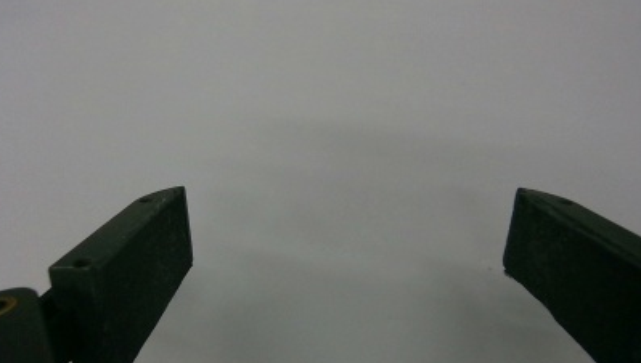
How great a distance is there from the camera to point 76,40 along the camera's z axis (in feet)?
0.644

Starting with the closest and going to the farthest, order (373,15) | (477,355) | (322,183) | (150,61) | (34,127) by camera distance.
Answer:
(477,355) < (322,183) < (34,127) < (150,61) < (373,15)

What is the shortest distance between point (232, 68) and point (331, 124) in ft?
0.214

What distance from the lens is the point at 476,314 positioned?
0.345 ft

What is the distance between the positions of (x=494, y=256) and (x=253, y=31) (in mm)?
168

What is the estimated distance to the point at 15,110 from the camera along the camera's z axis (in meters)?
0.162

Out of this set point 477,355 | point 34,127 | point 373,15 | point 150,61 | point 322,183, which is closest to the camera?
point 477,355

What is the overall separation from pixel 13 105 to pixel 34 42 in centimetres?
5.6

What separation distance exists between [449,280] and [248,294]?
64 millimetres

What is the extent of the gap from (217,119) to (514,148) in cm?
12.7

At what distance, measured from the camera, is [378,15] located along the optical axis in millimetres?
206

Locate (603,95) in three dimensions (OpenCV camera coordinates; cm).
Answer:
(13.1, -4.0, 16.1)

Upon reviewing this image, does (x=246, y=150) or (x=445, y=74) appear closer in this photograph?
(x=246, y=150)

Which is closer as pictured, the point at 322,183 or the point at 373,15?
the point at 322,183

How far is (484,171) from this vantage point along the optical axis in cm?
13.7

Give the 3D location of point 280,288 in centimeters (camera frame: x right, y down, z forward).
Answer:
(-1.3, 3.4, 11.0)

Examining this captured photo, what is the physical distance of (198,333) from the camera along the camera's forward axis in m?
0.103

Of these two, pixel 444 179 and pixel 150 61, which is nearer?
pixel 444 179

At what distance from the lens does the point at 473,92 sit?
0.539ft

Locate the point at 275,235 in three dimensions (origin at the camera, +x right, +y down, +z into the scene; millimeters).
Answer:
(-16, 19, 121)

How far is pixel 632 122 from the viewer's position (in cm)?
15.1

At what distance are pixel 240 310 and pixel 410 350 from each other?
0.168ft

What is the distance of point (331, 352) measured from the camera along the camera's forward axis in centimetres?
10.0
